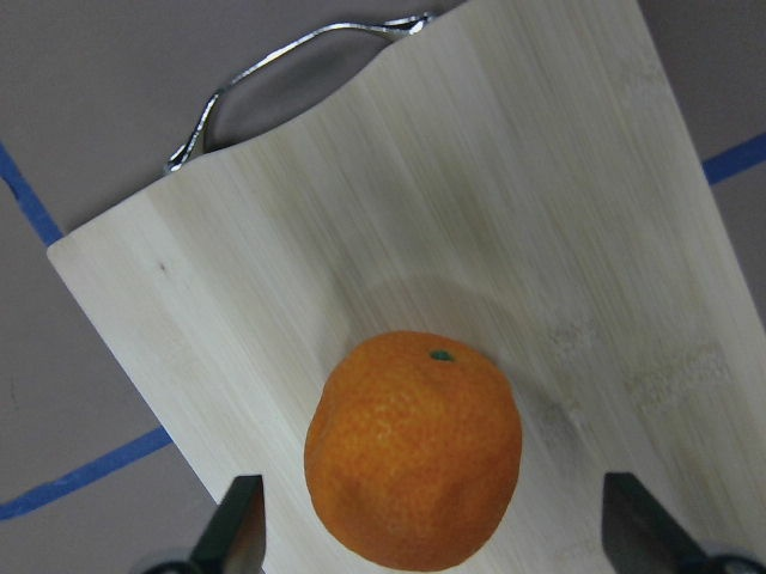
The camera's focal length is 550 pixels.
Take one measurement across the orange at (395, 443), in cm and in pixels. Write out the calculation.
Physical size ≈ 6.1 cm
Edge pixels: (315, 413), (513, 488)
Apparent size = √((513 - 315)² + (488 - 413)²) = 212 px
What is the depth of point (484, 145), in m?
0.167
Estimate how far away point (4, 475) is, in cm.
24.0
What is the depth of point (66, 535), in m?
0.248
